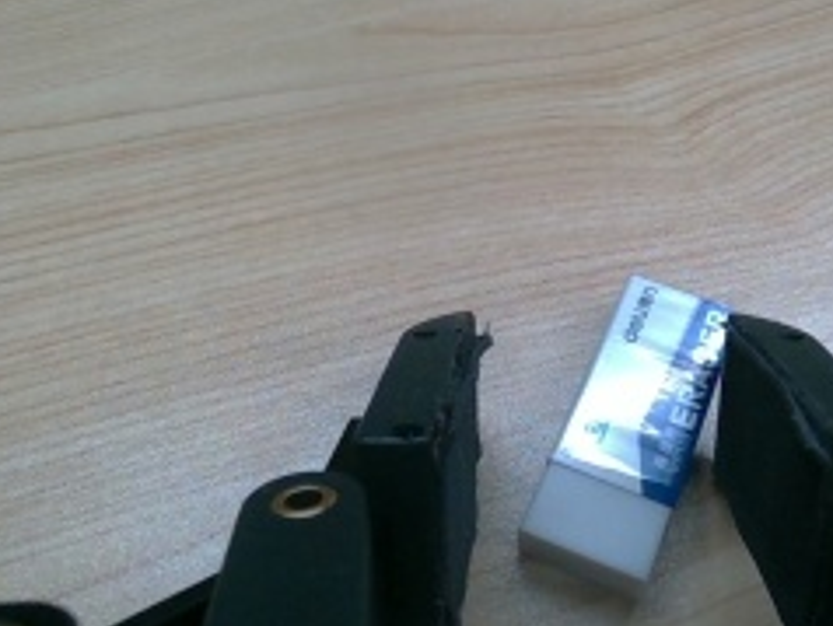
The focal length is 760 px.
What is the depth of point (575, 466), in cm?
9.7
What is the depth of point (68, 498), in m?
0.105
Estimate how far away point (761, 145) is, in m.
0.145
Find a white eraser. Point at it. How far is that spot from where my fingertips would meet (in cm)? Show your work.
Where the fingertips would meet: at (589, 383), depth ≈ 11.4 cm
White eraser: at (621, 466), depth ≈ 9.7 cm
Forward = object depth - fingertip depth = 9.7 - 11.4 = -1.7 cm
Right of the fingertips ≈ 0.3 cm
Down from the fingertips ≈ 1.0 cm
Distance = sqrt(forward^2 + right^2 + down^2) = sqrt((-1.7)^2 + 0.3^2 + 1.0^2) = 2.0 cm
